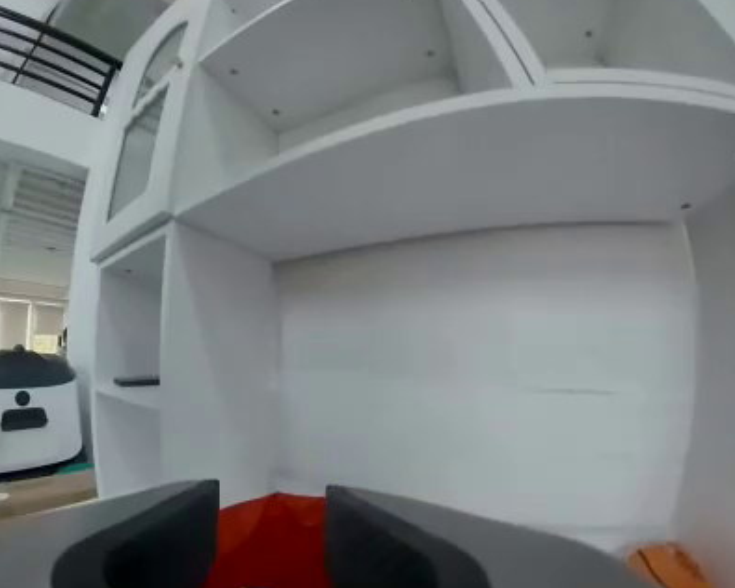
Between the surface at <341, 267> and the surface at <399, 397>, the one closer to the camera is the surface at <399, 397>.
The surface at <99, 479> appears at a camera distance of 29 centimetres.
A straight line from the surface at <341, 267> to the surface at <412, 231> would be 13 centimetres long.
